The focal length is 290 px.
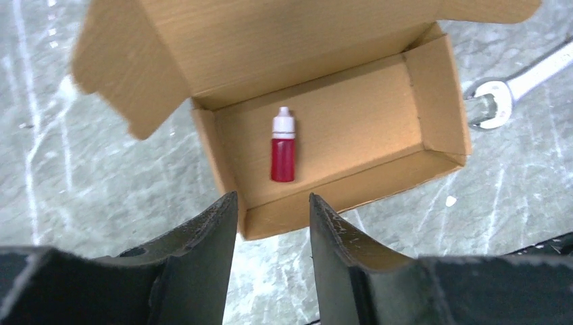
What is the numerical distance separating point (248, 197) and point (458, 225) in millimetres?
202

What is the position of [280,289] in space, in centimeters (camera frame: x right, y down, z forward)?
(-0.5, 11.5, 26.8)

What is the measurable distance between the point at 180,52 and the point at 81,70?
0.185 feet

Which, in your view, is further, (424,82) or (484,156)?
(484,156)

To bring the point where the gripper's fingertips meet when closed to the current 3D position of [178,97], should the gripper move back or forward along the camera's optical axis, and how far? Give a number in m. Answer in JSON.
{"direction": "forward", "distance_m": 0.024}

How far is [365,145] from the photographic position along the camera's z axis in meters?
0.254

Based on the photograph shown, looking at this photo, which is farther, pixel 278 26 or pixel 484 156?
pixel 484 156

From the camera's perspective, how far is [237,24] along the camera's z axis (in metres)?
0.152

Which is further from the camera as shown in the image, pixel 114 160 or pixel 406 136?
pixel 406 136

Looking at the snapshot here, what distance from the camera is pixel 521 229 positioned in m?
0.286

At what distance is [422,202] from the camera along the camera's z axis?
0.887ft

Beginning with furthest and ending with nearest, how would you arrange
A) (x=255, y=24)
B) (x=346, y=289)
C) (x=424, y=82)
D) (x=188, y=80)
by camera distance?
(x=424, y=82) → (x=188, y=80) → (x=255, y=24) → (x=346, y=289)

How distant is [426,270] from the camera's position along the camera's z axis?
38mm

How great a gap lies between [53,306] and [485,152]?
320mm

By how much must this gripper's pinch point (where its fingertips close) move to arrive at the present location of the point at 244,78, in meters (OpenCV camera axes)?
(-0.021, -0.074, 0.041)

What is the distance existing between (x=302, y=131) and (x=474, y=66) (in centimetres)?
16.5

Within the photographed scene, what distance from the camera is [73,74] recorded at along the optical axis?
0.108 metres

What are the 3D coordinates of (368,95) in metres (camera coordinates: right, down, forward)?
(0.071, -0.058, 0.248)

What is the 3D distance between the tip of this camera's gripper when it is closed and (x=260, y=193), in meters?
0.101

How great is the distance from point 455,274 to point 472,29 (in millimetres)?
293

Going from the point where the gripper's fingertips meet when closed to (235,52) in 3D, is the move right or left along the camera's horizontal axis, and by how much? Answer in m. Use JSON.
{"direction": "left", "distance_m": 0.023}

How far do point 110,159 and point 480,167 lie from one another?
1.074 feet

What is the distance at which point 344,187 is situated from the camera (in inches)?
9.46

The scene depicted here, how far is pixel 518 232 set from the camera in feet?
0.940

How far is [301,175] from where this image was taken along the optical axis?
251 mm

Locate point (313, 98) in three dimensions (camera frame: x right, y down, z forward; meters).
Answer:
(0.023, -0.055, 0.243)

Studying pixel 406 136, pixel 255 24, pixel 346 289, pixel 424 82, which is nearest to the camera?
pixel 346 289
